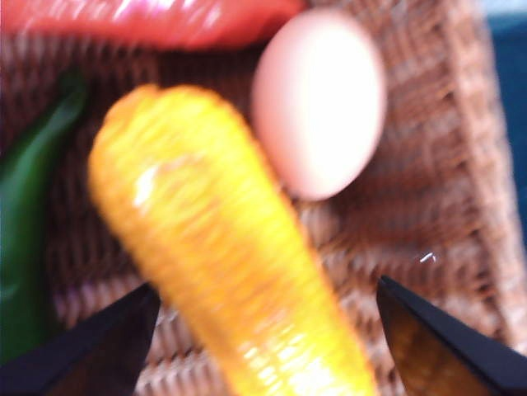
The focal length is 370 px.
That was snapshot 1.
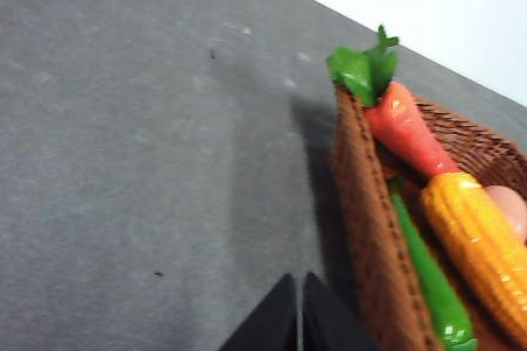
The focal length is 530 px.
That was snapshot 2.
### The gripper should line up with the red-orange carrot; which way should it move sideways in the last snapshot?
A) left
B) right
B

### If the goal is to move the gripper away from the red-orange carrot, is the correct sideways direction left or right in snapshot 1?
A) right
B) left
A

